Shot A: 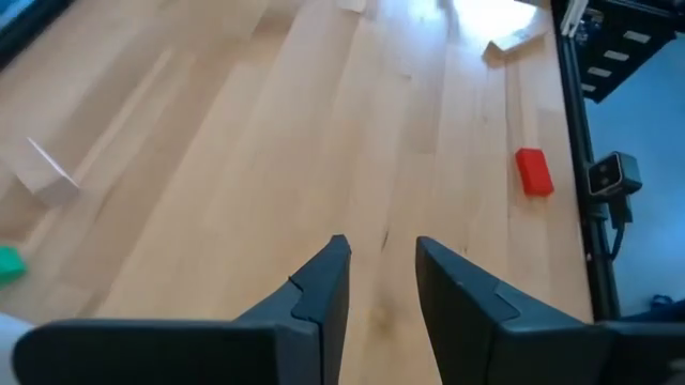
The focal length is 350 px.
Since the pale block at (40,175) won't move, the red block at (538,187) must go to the left in the image to meet it.
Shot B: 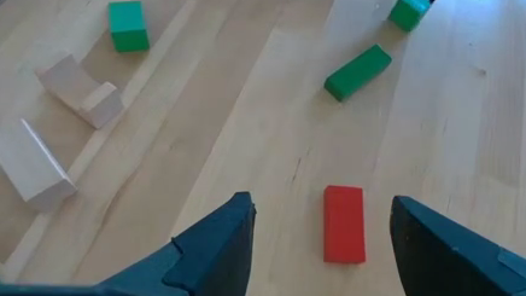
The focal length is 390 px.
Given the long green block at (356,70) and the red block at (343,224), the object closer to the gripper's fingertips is the red block.
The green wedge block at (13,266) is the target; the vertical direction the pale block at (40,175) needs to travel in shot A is down.
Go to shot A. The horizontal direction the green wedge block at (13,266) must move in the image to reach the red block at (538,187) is right.
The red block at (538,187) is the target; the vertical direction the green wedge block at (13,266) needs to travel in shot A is up.
